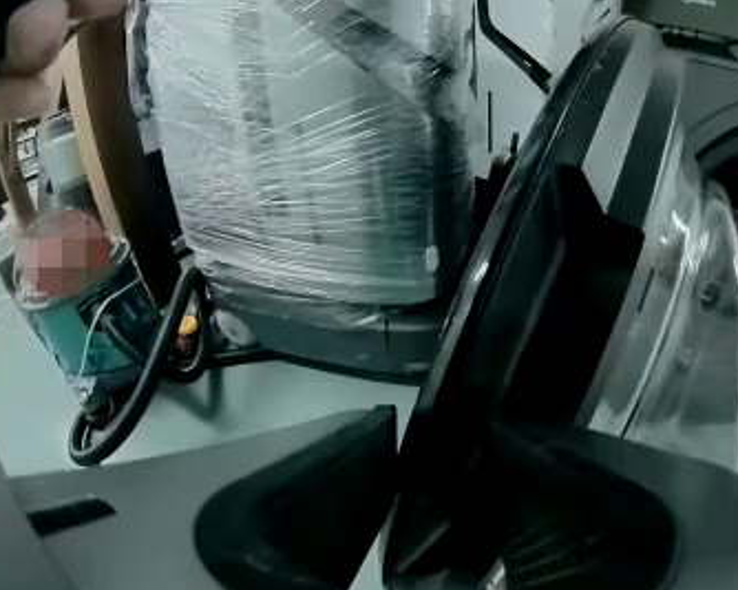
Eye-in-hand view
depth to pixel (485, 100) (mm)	1053
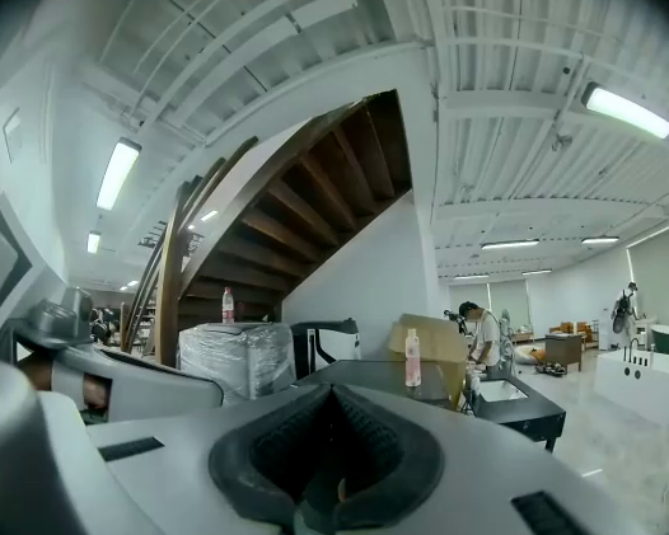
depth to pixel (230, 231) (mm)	1215
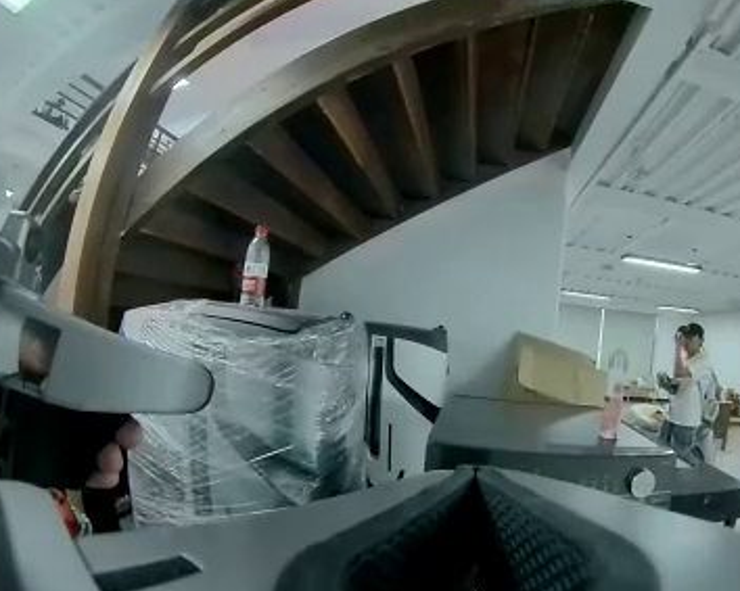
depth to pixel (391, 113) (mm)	1229
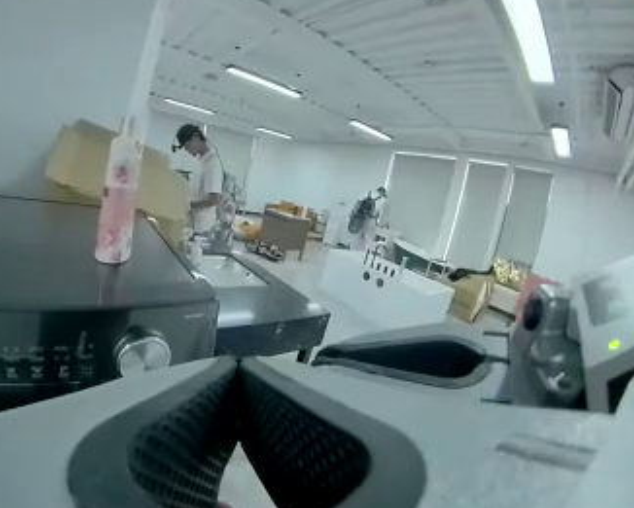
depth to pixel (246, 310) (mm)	1013
